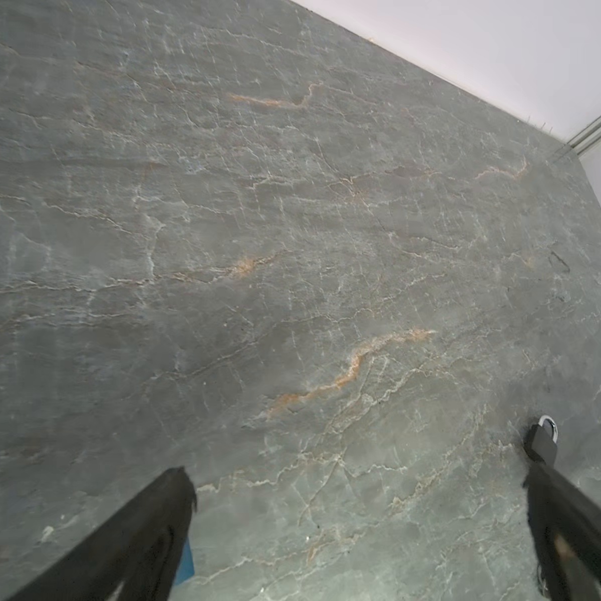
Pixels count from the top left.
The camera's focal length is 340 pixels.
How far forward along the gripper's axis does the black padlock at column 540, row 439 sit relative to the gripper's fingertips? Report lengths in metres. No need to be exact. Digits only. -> 0.17
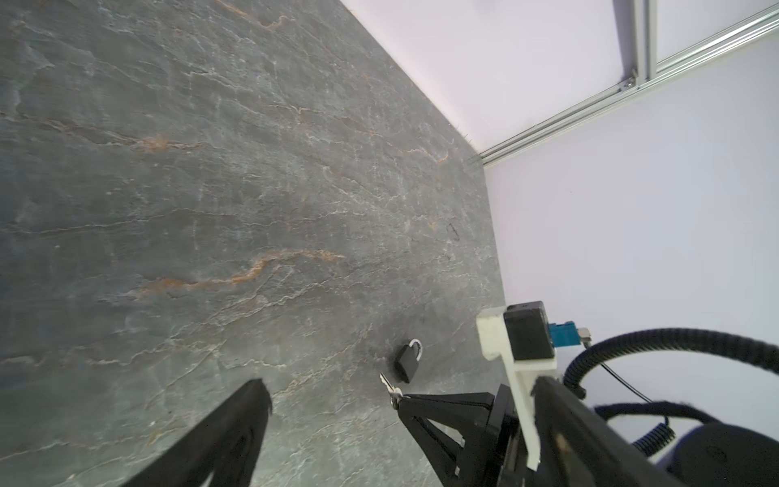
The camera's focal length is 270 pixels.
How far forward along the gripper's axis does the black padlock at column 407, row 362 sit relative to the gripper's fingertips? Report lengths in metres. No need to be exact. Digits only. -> 0.18
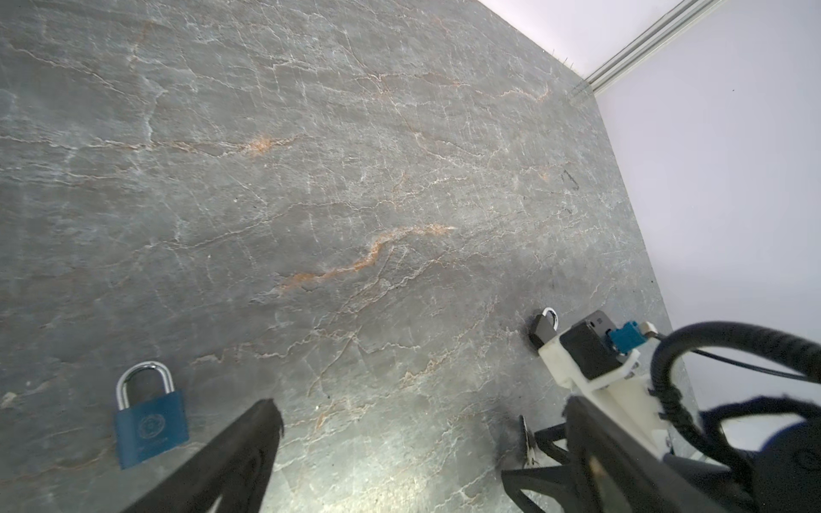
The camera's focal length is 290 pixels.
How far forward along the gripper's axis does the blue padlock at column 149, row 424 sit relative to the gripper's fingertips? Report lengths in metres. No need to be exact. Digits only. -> 0.03
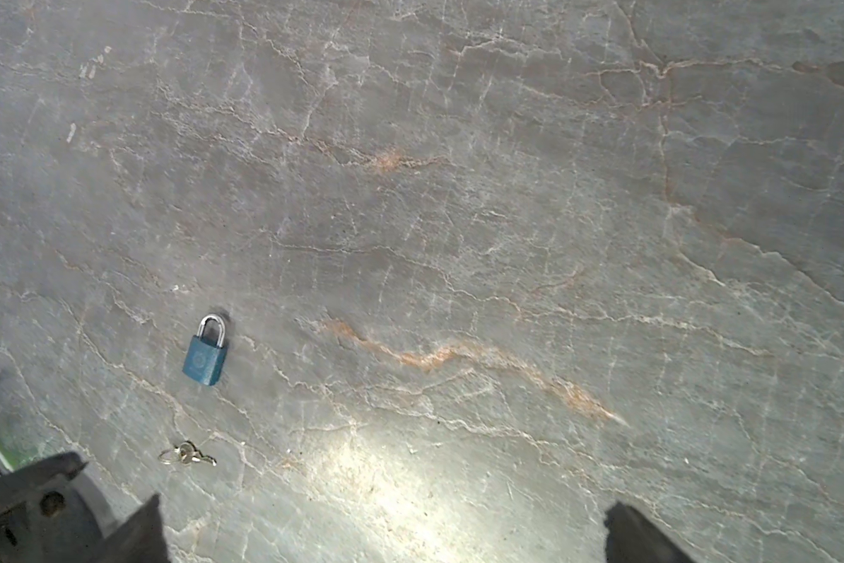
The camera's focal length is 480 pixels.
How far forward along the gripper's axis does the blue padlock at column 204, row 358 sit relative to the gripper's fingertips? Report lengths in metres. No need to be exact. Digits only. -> 0.19
